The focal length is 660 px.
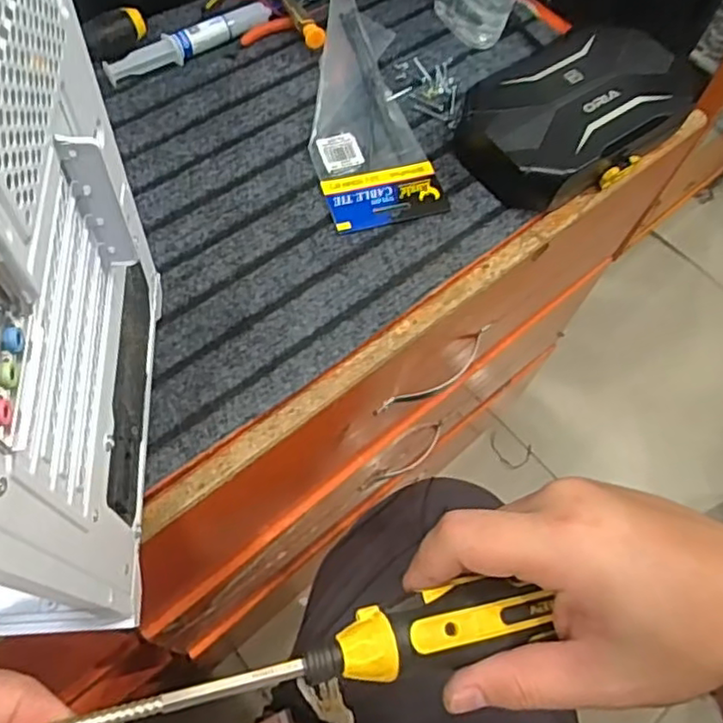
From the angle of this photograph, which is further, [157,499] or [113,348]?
[157,499]

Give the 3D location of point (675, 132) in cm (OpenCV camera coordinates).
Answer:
(25.8, -18.9, 54.3)

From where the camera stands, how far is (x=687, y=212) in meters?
1.60

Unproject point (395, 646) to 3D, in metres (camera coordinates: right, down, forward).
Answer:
(0.014, 0.117, 0.278)

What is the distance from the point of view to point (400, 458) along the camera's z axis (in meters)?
0.75

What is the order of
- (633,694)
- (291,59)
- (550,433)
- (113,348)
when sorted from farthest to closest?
(550,433) > (291,59) > (113,348) > (633,694)

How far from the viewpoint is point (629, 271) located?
4.908ft

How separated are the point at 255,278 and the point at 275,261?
0.064ft

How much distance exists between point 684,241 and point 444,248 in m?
1.36

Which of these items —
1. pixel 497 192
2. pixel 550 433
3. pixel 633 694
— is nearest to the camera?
pixel 633 694

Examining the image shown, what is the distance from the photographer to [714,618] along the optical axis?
0.26 m

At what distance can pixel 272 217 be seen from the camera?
483 millimetres

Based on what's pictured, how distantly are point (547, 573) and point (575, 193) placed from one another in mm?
336

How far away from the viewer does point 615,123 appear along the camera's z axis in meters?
0.49

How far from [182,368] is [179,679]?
0.66 metres

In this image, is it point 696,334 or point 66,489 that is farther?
point 696,334

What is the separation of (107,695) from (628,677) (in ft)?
2.23

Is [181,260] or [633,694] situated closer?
[633,694]

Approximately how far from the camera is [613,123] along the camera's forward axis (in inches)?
19.12

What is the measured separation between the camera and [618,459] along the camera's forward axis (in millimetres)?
1297

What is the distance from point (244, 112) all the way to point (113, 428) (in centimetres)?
33.2

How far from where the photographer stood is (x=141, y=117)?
52.0 centimetres

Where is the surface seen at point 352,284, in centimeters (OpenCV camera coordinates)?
(-0.6, -5.5, 46.2)
